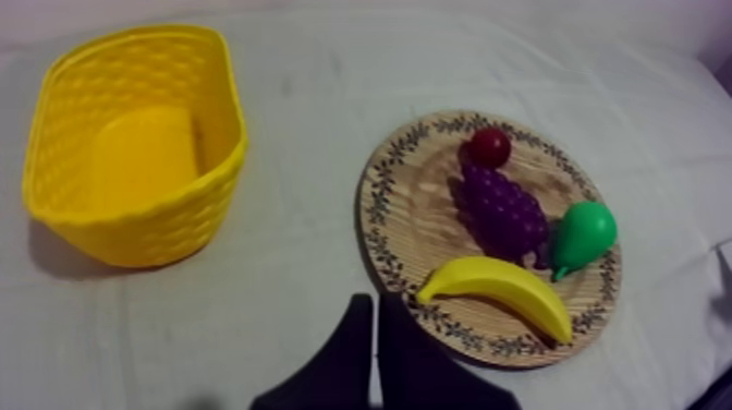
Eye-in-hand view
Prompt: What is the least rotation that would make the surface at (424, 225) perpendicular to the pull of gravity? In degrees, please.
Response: 2°

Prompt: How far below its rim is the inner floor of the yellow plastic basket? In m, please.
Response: 0.112 m

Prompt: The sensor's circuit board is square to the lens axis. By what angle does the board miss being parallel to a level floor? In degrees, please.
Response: 35°

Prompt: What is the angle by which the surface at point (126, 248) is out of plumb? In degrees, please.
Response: 7°

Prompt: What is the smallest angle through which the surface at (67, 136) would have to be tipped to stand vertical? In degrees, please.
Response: 9°

